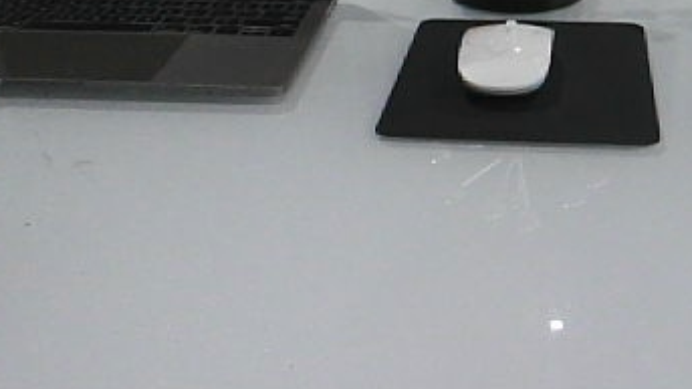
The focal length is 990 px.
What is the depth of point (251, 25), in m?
0.705
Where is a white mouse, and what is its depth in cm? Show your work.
Pixel: (505, 57)
Edges: (458, 57), (549, 57)
Size in pixels = 549 − 458 = 91 px
Real size ≈ 5.6 cm
Depth = focal length × real size / size in pixels = 990 × 5.6 / 91 = 60.9 cm
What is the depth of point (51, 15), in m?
0.724
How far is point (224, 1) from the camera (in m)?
0.748
